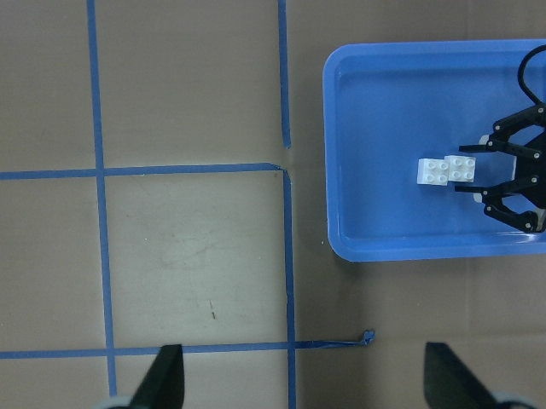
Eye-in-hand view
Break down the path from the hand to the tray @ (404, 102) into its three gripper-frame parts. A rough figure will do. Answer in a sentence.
Move the gripper 16 cm to the right, 15 cm up and 37 cm forward.
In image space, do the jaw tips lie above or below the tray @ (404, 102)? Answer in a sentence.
In the shot, the jaw tips are below the tray @ (404, 102).
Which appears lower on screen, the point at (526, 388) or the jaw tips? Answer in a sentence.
In the picture, the point at (526, 388) appears lower than the jaw tips.
